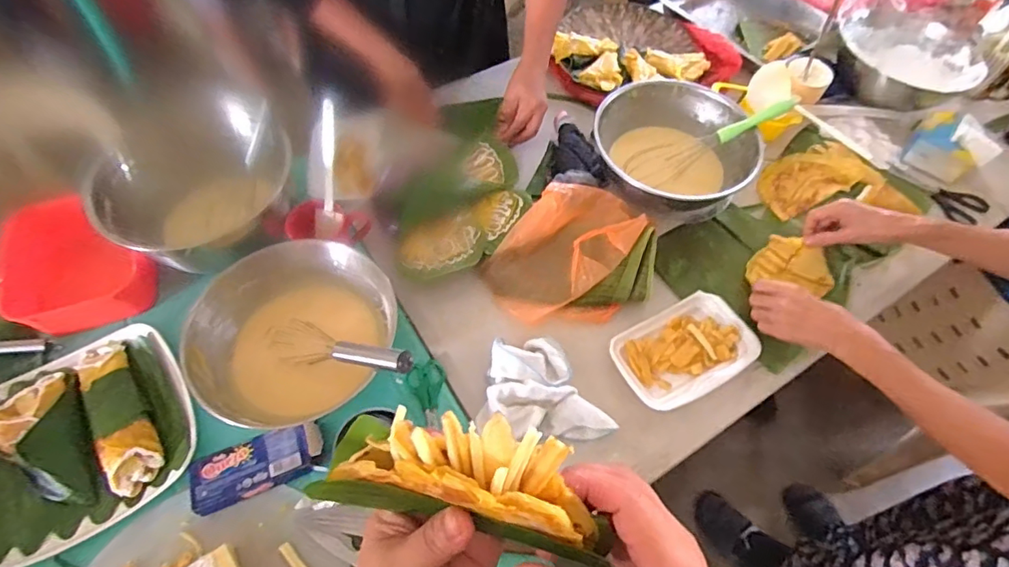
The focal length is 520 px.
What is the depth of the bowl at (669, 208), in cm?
82.2
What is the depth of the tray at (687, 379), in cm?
68.7
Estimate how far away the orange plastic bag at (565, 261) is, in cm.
73.2
